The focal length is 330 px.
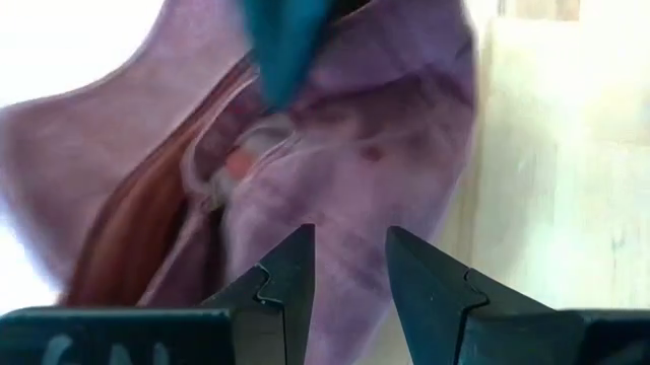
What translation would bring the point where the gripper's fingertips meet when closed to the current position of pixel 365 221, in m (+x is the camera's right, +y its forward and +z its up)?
(0.006, 0.036, 0.003)

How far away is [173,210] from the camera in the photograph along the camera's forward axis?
166 millimetres

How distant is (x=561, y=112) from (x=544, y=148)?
21 mm

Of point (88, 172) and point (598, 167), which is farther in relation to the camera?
point (88, 172)

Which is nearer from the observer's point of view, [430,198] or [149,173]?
[430,198]

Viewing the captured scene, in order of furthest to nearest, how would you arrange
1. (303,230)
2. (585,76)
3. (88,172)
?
(88,172)
(585,76)
(303,230)

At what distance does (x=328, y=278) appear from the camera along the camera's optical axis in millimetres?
139

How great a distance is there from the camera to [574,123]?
146 mm

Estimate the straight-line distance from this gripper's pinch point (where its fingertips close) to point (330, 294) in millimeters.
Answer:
39

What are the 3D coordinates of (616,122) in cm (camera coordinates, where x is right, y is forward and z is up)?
(12.7, 14.3, 2.8)

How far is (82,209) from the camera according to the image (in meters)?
0.174

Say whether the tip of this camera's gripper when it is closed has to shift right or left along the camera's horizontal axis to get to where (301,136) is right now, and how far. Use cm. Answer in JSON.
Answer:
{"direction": "left", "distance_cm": 2.3}

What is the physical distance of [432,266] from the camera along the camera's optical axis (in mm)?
76

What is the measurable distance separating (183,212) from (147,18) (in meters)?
0.145

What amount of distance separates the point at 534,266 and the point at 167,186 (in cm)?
17.3

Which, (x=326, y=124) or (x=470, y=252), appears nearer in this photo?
(x=470, y=252)

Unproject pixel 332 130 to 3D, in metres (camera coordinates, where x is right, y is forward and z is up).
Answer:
(0.002, 0.159, 0.027)

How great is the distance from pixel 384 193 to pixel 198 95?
118 millimetres

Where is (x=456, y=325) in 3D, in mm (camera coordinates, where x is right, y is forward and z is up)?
(25, 63, -27)

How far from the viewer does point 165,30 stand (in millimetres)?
203

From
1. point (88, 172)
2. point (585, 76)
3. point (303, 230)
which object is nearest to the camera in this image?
point (303, 230)

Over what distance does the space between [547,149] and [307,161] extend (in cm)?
10.8

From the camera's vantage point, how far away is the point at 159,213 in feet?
0.541

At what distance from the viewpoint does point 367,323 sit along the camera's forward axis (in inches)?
5.24

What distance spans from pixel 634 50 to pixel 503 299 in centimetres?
16.6

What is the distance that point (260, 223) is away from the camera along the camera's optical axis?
0.483 feet

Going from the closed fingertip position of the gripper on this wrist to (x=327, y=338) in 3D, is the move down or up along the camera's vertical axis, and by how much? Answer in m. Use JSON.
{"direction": "down", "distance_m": 0.043}
